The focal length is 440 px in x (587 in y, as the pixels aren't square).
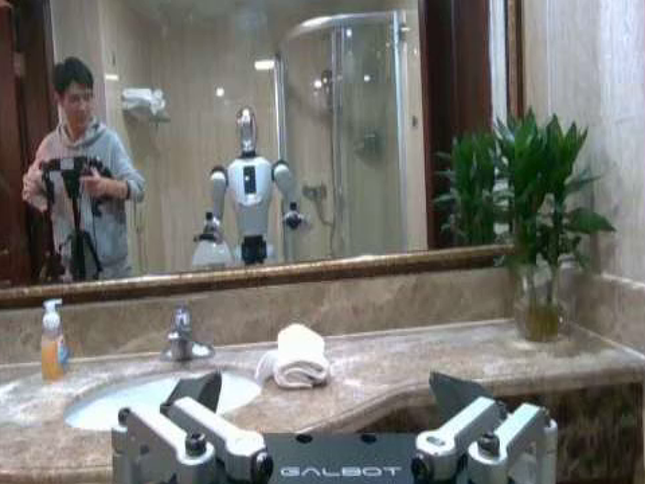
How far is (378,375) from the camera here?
98.5 centimetres

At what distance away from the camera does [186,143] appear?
3.38 m

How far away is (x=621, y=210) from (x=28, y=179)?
2512 mm

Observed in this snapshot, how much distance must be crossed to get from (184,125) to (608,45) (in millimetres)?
2933

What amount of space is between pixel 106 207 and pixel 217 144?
4.448 ft

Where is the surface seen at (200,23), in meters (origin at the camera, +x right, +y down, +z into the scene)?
(-0.942, -1.262, 3.299)

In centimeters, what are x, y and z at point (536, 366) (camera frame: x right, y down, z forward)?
(47.2, 20.6, 97.4)

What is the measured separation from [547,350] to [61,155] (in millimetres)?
2199

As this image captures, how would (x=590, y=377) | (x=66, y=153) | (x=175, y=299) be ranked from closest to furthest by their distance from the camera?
(x=590, y=377), (x=175, y=299), (x=66, y=153)

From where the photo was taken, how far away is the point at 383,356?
3.610ft

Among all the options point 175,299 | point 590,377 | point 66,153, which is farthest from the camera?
point 66,153

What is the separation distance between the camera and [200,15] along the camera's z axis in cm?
322.7

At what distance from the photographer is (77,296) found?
3.989 ft

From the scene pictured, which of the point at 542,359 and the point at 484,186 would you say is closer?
the point at 542,359

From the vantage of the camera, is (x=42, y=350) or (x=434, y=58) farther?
(x=434, y=58)

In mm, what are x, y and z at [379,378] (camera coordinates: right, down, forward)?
(126, 229, 974)

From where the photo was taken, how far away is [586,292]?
1144mm

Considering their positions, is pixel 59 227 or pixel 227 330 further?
pixel 59 227

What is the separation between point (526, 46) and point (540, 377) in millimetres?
733

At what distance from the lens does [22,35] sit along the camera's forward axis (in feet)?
7.46

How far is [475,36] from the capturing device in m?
1.96

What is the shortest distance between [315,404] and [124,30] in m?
2.59

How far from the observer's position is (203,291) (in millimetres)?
1245
